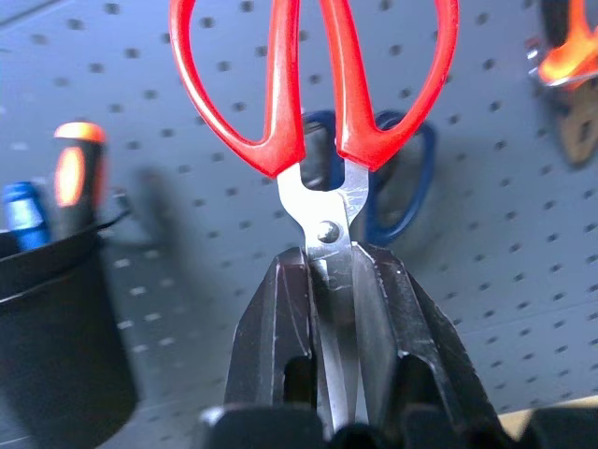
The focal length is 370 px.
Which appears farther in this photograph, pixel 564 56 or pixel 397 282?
pixel 564 56

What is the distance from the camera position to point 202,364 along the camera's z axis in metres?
0.29

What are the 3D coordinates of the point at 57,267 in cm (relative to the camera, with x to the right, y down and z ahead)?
(-11.5, 2.0, 17.4)

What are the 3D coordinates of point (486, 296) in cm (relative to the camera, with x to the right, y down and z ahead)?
(13.3, 5.0, 26.0)

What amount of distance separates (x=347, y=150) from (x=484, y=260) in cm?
19.3

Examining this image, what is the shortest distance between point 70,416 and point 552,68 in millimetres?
321

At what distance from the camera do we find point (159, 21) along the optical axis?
200 millimetres

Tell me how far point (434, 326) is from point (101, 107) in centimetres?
22.6

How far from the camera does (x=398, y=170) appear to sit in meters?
0.23

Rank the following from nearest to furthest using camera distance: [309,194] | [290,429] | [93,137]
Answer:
[290,429] < [309,194] < [93,137]

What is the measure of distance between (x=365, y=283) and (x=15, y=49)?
0.24 m

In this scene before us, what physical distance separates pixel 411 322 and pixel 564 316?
266 millimetres

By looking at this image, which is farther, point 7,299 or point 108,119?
point 108,119

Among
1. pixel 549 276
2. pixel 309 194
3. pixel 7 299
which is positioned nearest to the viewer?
pixel 309 194

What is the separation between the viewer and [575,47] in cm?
18.9

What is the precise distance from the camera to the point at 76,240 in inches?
7.17

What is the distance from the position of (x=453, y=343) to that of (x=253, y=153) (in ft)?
0.22

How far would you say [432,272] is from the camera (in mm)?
253

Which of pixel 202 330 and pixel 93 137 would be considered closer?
pixel 93 137

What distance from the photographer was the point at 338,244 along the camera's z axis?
0.325 feet

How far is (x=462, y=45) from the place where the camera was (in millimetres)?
202

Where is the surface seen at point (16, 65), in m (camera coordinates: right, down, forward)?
(-0.164, -0.093, 0.211)

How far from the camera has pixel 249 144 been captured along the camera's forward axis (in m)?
0.10
